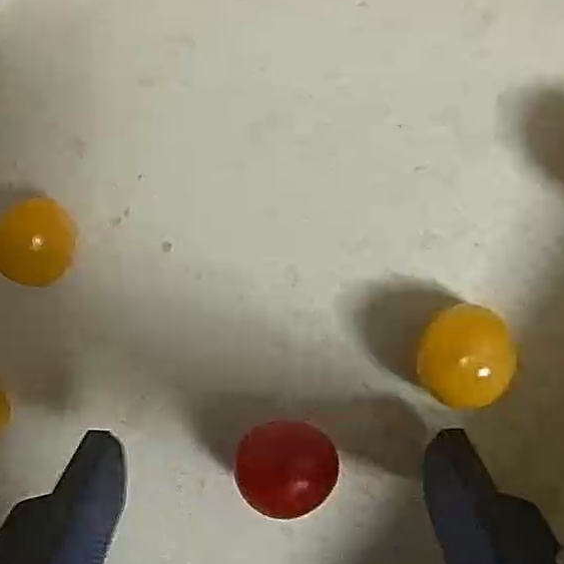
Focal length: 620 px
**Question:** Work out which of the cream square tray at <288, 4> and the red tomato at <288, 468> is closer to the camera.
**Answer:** the red tomato

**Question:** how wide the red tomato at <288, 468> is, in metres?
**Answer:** ~0.022 metres

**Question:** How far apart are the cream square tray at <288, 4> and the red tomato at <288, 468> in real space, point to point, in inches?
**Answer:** ~4.3 inches

